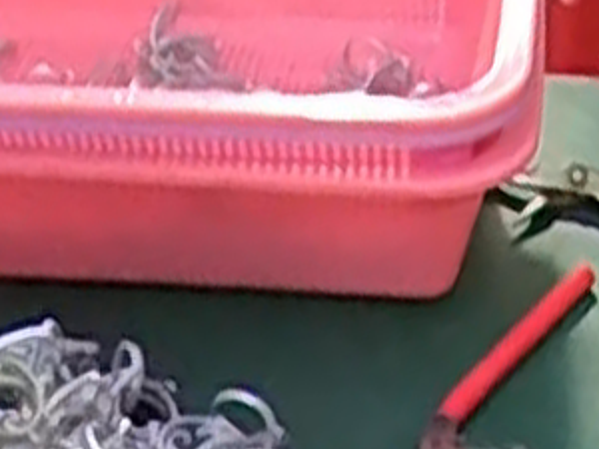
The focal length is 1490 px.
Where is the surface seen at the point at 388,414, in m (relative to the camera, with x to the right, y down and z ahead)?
(0.029, 0.063, 0.493)

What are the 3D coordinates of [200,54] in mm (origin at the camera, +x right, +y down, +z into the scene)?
(-38, -65, 575)

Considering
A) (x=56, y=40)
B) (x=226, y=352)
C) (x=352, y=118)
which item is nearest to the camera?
(x=352, y=118)

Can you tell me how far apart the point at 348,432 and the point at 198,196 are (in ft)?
0.305

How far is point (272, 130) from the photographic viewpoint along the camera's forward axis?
0.458 metres

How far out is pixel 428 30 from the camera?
585 mm

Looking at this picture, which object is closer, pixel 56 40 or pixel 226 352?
pixel 226 352

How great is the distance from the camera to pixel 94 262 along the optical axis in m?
0.519

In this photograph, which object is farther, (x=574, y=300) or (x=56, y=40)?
(x=56, y=40)

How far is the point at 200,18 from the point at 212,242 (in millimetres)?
147

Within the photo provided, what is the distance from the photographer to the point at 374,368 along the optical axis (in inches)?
19.52

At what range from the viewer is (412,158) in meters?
0.461

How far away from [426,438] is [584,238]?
0.419 feet

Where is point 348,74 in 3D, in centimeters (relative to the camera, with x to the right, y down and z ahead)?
(1.9, -5.7, 56.9)

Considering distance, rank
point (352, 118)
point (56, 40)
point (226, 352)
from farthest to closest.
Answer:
point (56, 40)
point (226, 352)
point (352, 118)

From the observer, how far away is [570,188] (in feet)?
1.841

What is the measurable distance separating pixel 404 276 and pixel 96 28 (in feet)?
0.662

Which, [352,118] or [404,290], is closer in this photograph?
[352,118]

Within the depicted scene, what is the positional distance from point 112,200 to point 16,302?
0.066 metres

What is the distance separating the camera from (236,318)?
1.664ft

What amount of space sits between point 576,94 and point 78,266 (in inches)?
9.19

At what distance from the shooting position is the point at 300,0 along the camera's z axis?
0.599 meters

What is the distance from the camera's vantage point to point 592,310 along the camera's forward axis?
0.502 m
